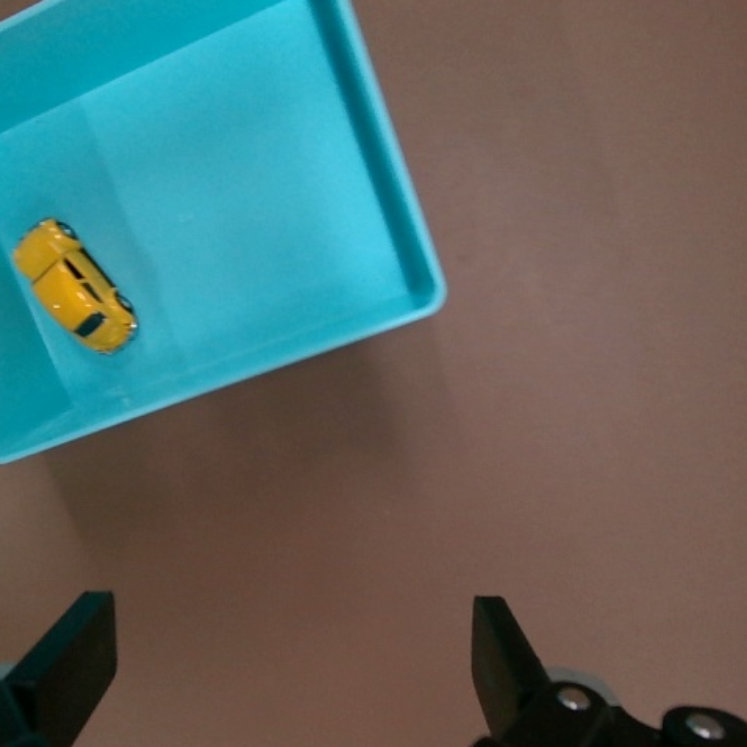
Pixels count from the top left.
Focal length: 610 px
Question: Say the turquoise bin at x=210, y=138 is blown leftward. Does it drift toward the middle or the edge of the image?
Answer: the edge

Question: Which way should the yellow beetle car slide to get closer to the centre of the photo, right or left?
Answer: right

